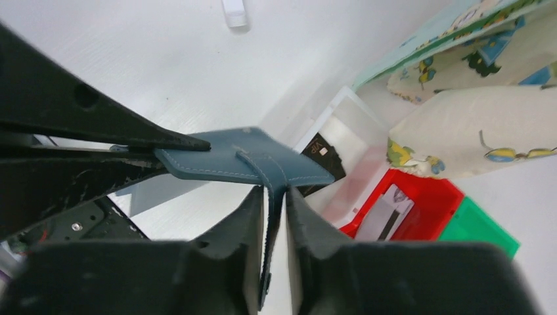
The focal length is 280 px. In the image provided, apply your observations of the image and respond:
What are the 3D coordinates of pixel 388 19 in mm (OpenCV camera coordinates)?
(193, -241, 488)

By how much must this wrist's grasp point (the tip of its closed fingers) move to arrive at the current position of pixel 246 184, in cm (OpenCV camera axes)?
(-4.4, 2.3, 27.6)

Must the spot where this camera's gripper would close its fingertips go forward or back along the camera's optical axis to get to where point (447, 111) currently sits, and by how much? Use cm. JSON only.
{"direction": "forward", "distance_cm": 8.7}

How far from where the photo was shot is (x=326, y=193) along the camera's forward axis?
44.8 cm

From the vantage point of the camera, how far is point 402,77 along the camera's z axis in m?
0.400

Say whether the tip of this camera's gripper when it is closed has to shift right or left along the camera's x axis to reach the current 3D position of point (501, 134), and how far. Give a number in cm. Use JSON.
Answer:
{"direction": "right", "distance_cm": 16.3}

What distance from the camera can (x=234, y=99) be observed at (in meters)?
0.428

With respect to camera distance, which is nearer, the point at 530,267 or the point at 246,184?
the point at 246,184

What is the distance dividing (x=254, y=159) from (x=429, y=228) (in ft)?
1.191

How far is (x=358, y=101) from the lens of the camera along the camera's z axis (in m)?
0.386

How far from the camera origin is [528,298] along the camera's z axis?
0.099 feet

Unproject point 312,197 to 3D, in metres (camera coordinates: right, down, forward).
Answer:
(0.055, 0.061, 0.443)

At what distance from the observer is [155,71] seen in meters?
0.408

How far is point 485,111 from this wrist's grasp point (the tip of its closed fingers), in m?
0.175

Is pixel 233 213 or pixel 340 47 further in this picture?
pixel 340 47

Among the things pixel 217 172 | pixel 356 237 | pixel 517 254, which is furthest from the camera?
pixel 517 254

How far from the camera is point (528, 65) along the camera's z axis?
0.795ft

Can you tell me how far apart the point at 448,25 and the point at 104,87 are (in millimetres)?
416

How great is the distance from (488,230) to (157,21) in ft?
1.923

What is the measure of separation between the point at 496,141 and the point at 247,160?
186 mm

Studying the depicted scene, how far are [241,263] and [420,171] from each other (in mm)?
308

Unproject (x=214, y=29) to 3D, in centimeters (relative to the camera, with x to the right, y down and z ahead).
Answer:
(-9.5, -19.5, 42.6)

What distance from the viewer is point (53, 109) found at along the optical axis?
0.076 m

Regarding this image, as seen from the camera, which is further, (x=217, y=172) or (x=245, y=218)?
(x=217, y=172)

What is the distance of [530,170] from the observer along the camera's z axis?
0.532 metres

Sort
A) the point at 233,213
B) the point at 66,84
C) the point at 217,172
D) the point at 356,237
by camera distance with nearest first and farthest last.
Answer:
the point at 66,84 → the point at 233,213 → the point at 217,172 → the point at 356,237
